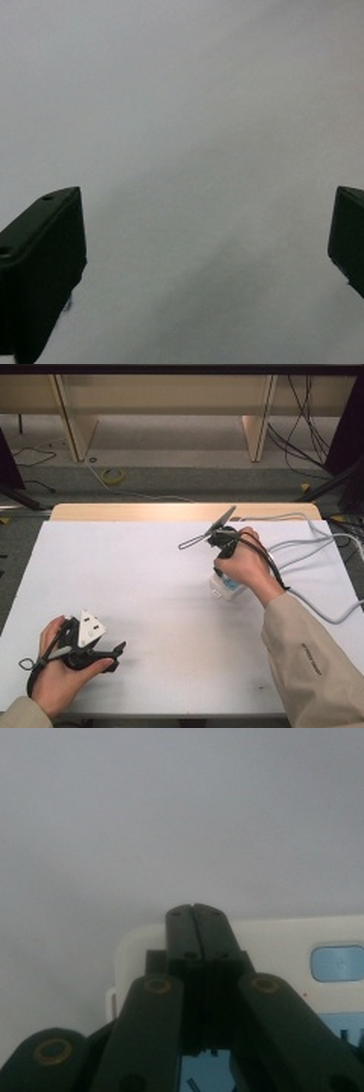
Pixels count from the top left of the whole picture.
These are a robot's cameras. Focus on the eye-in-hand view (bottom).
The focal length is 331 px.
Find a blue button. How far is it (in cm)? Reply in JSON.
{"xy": [340, 962], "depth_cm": 10.8}
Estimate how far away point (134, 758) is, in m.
0.14
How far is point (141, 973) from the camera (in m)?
0.10
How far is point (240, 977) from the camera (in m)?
0.08
